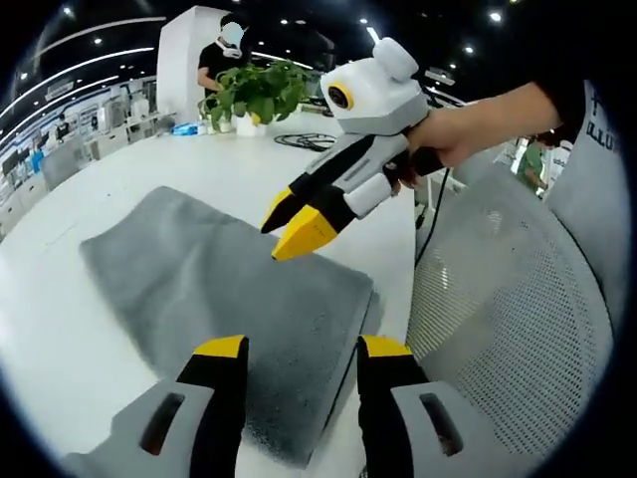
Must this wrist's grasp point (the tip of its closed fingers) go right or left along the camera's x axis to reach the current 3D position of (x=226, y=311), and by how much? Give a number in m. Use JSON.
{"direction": "left", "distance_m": 0.071}

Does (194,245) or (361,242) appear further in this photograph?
(361,242)

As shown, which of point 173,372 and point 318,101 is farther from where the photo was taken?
point 318,101

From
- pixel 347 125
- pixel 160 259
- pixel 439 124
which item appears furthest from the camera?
pixel 160 259

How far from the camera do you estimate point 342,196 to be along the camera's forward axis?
0.142 metres

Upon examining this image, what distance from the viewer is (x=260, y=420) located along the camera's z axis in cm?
9.9

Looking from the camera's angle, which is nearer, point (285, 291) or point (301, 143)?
point (285, 291)

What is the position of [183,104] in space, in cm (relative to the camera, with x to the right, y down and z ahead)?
(-181.3, -198.6, 213.6)

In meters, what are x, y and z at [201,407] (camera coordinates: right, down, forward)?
(-0.034, 0.052, 0.044)

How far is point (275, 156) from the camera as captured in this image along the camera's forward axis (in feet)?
1.646

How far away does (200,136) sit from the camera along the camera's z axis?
669 mm

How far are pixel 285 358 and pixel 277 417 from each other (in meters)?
0.049

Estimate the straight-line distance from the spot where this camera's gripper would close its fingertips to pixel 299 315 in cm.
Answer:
5.8

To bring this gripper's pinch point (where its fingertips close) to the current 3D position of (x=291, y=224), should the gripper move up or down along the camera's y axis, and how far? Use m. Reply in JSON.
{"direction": "up", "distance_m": 0.064}

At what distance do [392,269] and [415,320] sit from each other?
0.071 meters

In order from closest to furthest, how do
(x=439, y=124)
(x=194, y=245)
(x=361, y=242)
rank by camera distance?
(x=439, y=124)
(x=194, y=245)
(x=361, y=242)

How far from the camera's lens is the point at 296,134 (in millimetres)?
712

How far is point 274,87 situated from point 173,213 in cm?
52.7

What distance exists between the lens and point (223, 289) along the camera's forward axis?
0.618 feet

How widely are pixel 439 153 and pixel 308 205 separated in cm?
13.7

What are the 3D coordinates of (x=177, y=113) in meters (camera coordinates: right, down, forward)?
(-1.977, -1.934, 2.249)

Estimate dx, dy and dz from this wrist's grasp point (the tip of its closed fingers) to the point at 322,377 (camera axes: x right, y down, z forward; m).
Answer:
(0.013, 0.052, 0.011)

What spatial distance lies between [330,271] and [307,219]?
9.3cm

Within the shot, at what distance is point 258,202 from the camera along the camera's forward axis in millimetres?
319

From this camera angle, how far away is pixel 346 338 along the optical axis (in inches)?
6.58

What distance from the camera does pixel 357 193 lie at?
138 millimetres

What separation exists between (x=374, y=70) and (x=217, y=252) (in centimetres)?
23.2
